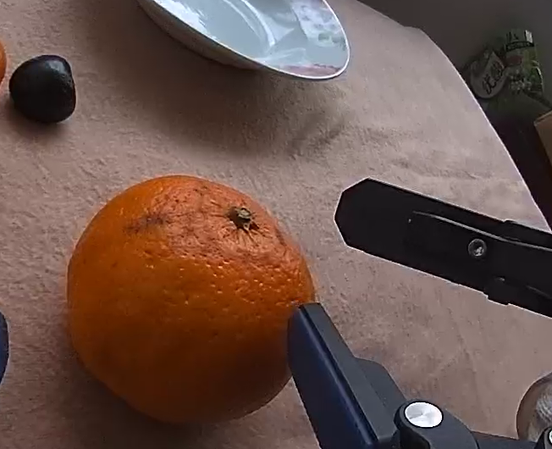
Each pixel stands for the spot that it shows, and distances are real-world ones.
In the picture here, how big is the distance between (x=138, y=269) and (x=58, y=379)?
48 mm

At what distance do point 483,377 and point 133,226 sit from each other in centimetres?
23.3

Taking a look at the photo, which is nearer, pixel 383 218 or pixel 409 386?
pixel 383 218

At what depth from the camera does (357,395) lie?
89 mm

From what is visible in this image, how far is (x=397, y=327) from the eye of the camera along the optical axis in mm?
247

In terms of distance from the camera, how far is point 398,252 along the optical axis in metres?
0.135

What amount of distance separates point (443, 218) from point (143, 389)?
0.086 metres

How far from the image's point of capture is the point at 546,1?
0.851 metres

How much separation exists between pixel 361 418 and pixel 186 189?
0.079 meters

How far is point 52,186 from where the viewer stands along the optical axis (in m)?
0.170

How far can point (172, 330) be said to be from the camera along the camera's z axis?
0.117 m

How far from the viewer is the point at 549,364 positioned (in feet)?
1.127

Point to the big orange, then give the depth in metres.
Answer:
(186,292), 0.119 metres

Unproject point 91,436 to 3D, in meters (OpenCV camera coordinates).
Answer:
(-0.049, 0.062, 0.133)

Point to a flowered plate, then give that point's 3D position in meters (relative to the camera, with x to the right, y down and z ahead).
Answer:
(309, 13), at (0.028, -0.144, 0.341)

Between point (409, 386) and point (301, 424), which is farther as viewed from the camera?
point (409, 386)

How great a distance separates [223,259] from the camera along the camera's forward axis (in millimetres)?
125

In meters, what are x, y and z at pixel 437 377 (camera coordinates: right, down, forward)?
(0.084, 0.076, 0.248)

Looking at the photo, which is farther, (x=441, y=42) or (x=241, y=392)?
(x=441, y=42)

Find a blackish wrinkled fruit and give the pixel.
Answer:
(42,89)
